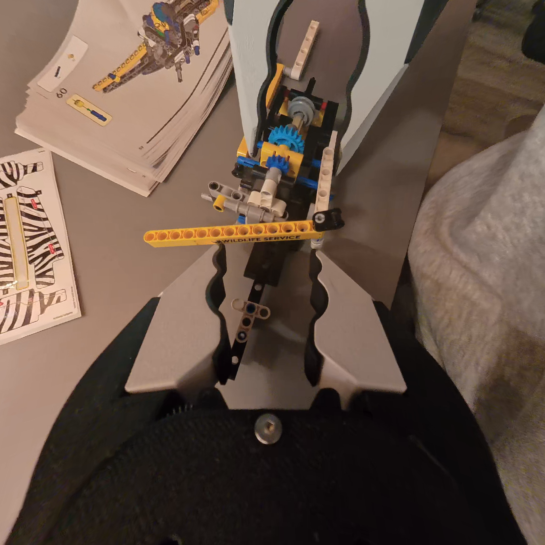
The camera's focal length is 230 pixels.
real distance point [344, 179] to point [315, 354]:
6 inches
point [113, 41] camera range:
8 inches
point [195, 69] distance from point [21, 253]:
8 inches
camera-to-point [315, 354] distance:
3 inches
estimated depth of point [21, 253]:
6 inches
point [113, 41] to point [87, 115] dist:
3 inches
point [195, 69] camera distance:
8 inches
